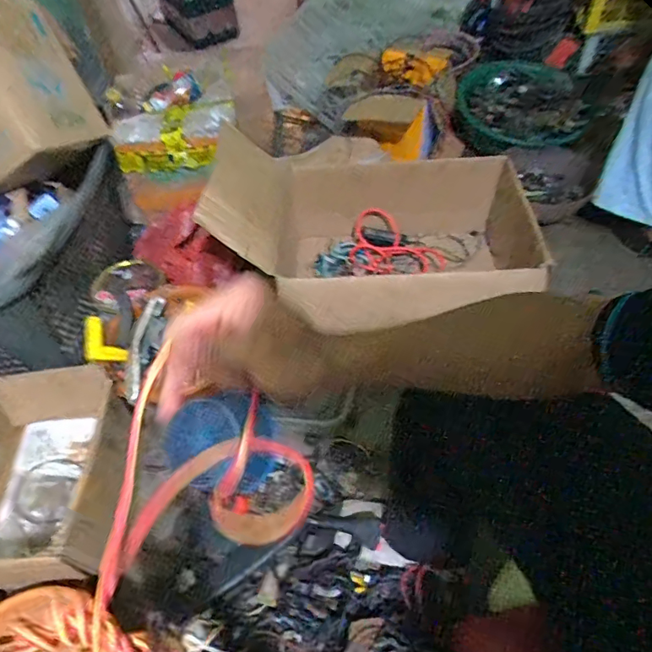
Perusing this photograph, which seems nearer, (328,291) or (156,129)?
(328,291)

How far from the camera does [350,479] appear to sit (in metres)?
0.85

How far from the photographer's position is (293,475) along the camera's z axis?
33.55 inches

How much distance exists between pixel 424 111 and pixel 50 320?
93.7 cm

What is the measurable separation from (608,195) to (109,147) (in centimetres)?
104.1

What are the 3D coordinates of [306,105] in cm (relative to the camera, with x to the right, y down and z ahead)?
(-6.6, -71.6, 158.9)

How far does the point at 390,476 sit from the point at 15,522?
61.8 centimetres

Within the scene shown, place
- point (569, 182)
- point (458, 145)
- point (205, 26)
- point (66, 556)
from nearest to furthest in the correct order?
point (66, 556), point (569, 182), point (458, 145), point (205, 26)

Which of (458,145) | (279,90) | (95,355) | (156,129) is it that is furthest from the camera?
(279,90)

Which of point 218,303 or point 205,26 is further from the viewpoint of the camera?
point 205,26

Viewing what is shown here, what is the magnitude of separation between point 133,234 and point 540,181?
986 mm

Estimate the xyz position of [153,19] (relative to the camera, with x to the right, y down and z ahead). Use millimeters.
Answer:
(-858, -1519, 2401)

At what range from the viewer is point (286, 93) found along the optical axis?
159.2 cm

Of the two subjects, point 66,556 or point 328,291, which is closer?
point 66,556

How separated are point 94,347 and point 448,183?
2.844 ft

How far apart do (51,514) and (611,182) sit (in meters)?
1.24

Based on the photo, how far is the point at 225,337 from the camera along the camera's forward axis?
0.920 ft

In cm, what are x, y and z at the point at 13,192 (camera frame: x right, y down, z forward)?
(-60.5, -25.7, 92.2)

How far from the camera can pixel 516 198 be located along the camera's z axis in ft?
3.72

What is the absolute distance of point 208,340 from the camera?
0.28 m

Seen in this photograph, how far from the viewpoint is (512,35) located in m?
1.67

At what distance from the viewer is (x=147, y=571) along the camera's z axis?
76.6cm

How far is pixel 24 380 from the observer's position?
778 millimetres
